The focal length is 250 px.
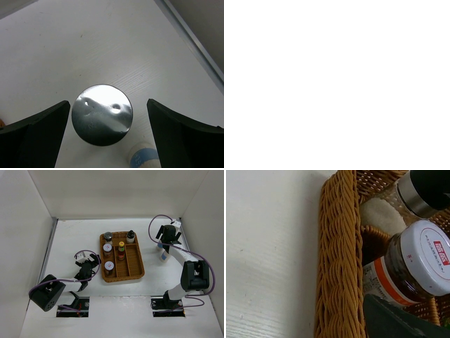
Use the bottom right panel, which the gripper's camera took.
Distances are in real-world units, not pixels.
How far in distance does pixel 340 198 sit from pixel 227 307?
0.498 feet

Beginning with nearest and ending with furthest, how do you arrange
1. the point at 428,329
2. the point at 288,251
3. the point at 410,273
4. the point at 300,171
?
the point at 428,329 → the point at 410,273 → the point at 288,251 → the point at 300,171

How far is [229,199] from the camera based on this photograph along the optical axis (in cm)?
23.2

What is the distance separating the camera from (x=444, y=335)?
3.40 inches

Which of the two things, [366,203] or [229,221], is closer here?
[229,221]

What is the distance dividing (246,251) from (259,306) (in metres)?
0.053

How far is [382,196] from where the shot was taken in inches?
10.78

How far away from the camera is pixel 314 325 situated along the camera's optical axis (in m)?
0.229

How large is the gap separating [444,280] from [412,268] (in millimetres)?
26

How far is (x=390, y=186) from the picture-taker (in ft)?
0.894

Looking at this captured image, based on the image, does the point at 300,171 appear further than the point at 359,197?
No

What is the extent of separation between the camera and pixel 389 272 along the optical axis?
0.675 ft

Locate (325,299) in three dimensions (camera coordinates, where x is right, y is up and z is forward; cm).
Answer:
(-1.2, -4.3, 23.2)

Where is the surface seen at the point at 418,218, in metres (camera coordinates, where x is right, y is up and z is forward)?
(0.077, 0.034, 0.262)

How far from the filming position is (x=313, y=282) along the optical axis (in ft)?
0.828

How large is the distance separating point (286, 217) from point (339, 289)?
0.337ft

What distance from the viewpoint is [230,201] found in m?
0.232

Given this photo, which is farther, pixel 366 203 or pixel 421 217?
pixel 366 203

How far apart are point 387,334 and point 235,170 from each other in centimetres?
22.6

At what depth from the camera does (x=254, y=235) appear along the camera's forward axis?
233 millimetres

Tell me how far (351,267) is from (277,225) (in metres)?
0.097

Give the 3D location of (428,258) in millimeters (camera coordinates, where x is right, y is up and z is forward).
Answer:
(65, -4, 196)

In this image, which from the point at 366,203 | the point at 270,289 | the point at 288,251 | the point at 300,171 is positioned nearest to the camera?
the point at 270,289
